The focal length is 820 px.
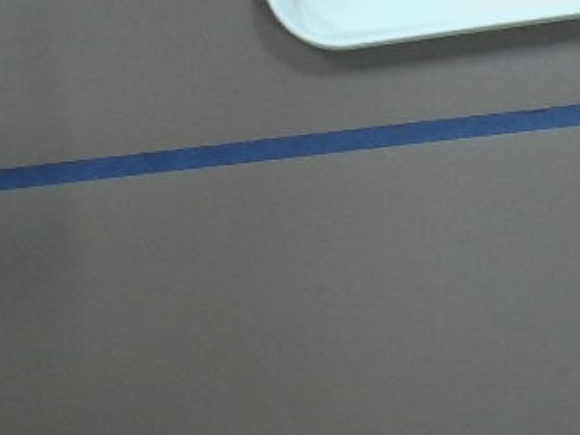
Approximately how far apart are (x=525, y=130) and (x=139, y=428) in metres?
0.22

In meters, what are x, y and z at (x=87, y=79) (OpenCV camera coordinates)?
(-0.092, -0.063, 0.388)

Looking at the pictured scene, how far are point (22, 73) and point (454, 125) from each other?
199 millimetres

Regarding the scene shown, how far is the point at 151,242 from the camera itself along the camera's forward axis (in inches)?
14.90

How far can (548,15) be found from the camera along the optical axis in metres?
0.38

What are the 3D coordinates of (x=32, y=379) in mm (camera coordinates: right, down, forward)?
(-117, 73, 372)

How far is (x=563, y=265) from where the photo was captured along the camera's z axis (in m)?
0.37

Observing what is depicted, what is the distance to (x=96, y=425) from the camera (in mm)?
369

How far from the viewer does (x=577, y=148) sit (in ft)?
1.24

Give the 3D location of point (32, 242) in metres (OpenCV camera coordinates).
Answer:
(-0.117, 0.012, 0.380)

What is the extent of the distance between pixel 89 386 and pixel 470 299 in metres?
0.18

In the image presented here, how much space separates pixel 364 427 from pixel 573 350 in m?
0.10

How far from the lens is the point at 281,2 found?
38.5 centimetres

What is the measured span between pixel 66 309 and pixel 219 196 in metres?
0.09

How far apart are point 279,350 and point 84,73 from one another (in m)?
0.15

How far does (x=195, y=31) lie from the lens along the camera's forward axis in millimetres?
389

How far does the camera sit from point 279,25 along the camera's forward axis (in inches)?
15.28

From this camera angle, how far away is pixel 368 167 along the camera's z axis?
1.248 ft
